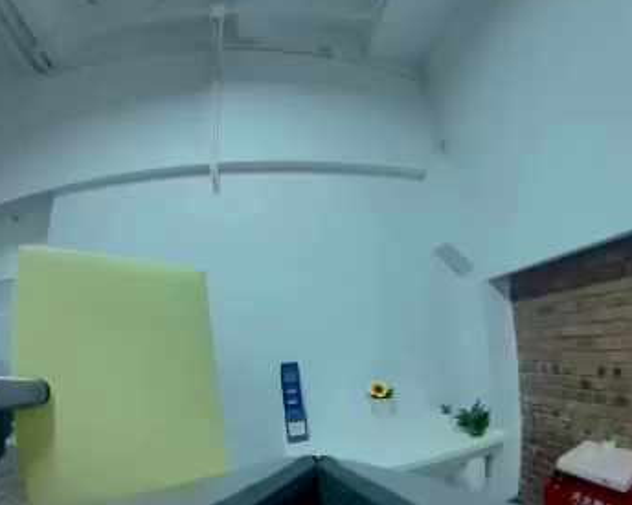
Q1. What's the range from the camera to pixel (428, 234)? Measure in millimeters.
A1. 1580 millimeters

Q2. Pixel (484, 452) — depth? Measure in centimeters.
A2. 68.0 centimeters

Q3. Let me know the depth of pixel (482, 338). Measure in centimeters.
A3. 127.1 centimeters

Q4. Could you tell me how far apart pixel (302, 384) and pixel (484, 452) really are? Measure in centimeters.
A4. 82.6 centimeters

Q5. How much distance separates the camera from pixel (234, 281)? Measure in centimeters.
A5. 132.2 centimeters

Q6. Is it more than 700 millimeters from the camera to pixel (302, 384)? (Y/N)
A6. Y

